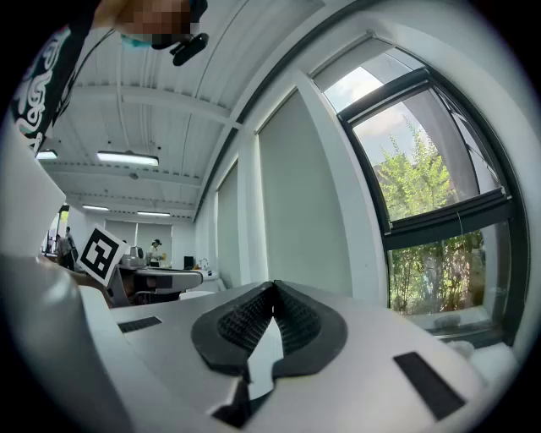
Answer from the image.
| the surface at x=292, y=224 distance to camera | 90.6 cm |
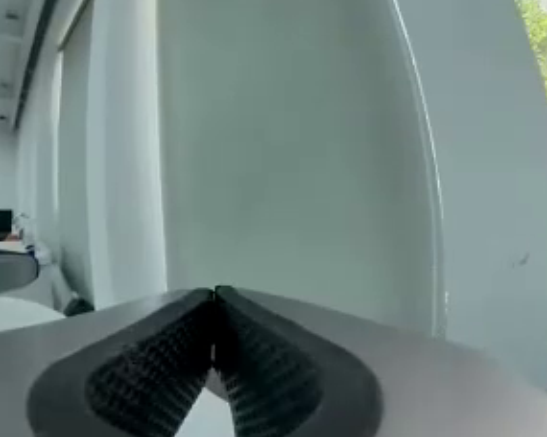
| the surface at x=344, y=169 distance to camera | 48.6 cm |
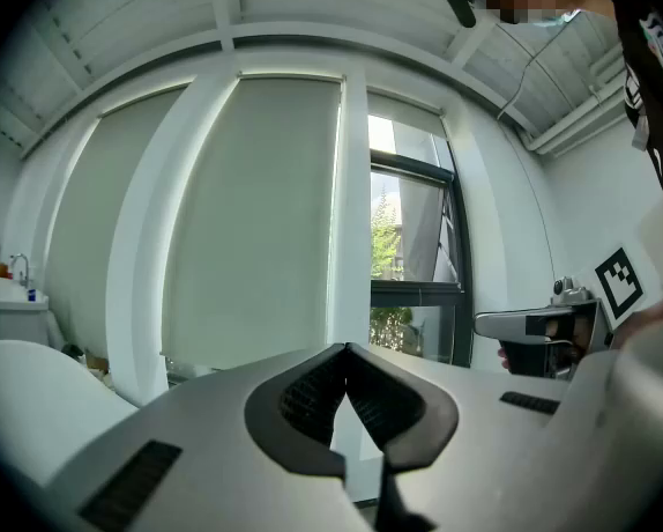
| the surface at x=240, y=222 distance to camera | 72.8 cm |
